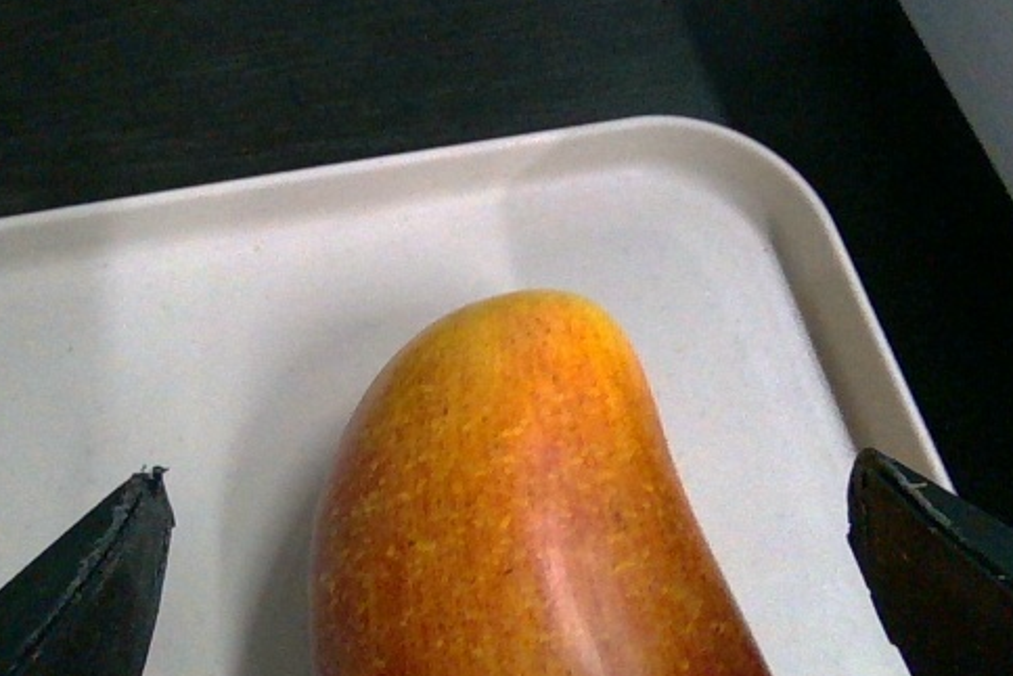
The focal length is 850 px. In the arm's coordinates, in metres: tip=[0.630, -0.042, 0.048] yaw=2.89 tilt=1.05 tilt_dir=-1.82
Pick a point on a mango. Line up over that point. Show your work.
Mango: at (545, 555)
Going straight down, the gripper lands at: (497, 493)
Offset right in the picture ~ 0.005 m
Offset up in the picture ~ -0.008 m
Picture right, in the arm's axes = (cos(yaw), sin(yaw)) = (cos(2.89), sin(2.89)) = (-0.969, 0.249)
Picture up, in the arm's axes = (-sin(yaw), cos(yaw)) = (-0.249, -0.969)
Move = offset right * picture right + offset up * picture up = 0.005 * (-0.969, 0.249) + (-0.008) * (-0.249, -0.969) = (-0.003, 0.009) m
New position = tip + move = (0.630, -0.042) + (-0.003, 0.009) = (0.627, -0.033) m
Distance to move = sqrt((-0.003)**2 + 0.009**2) = 0.009 m
Lined up to begin with (within 0.02 m)? 0.009 < 0.02, so yes
